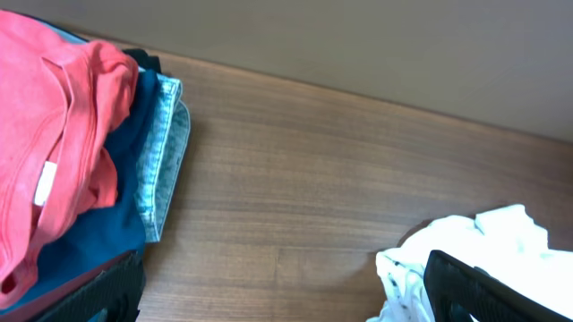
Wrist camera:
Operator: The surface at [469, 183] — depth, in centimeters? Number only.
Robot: 52
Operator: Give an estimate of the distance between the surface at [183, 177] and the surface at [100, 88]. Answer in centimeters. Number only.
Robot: 16
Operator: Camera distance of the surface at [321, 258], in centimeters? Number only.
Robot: 39
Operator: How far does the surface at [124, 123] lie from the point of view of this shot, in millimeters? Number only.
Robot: 291
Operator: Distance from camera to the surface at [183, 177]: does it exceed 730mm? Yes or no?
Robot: no
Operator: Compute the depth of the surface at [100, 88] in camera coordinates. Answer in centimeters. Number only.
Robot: 25
